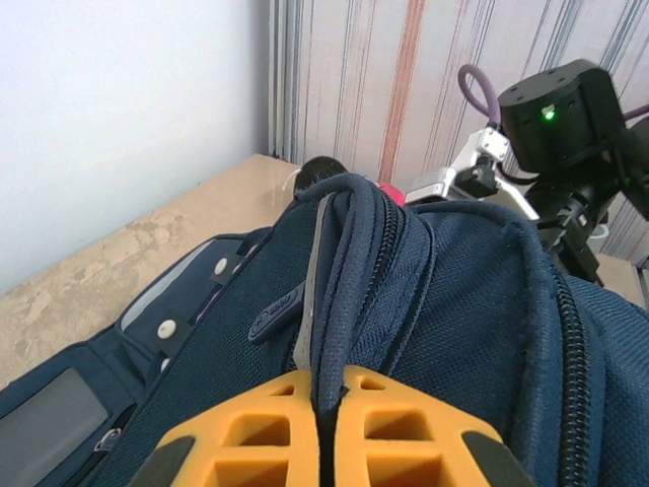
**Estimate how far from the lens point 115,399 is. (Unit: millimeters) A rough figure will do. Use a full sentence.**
Looking through the camera, point 115,399 is about 298mm away.

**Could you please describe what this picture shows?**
A yellow-orange gripper is holding the edge of a dark blue fabric bag with zippers, with a black robotic device and a striped backdrop behind it.

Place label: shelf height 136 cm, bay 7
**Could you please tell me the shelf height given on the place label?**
The shelf height is 136 cm.

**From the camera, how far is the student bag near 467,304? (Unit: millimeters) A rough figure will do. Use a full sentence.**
From where the picture was taken, the student bag near 467,304 is about 110mm away.

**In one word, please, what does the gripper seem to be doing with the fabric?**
Grasping

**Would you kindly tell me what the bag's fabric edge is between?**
The two yellow-orange gripper fingers.

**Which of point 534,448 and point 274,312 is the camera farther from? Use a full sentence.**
Looking at point 534,448 and point 274,312, the one further back is point 274,312.

